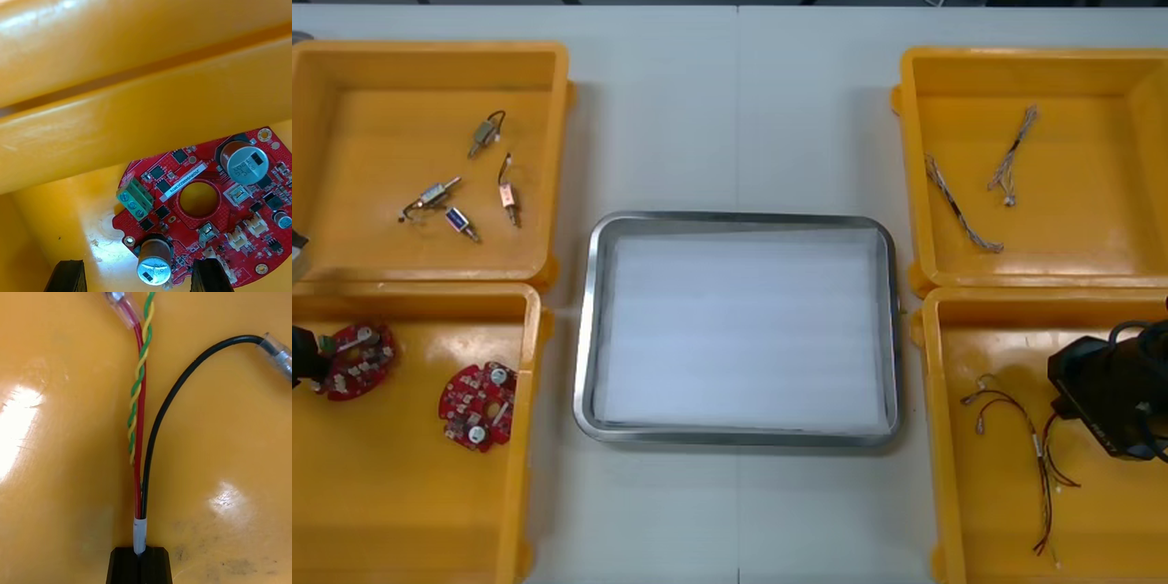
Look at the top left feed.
Q1. does the camera sit more than 8 centimetres from the white strip label seen at (185, 180)
A1. yes

Q2. does the camera sit more than 20 centimetres from the point at (206, 203)
A2. no

Q3. does the camera sit more than 20 centimetres from the round red circuit board seen at (206, 209)
A3. no

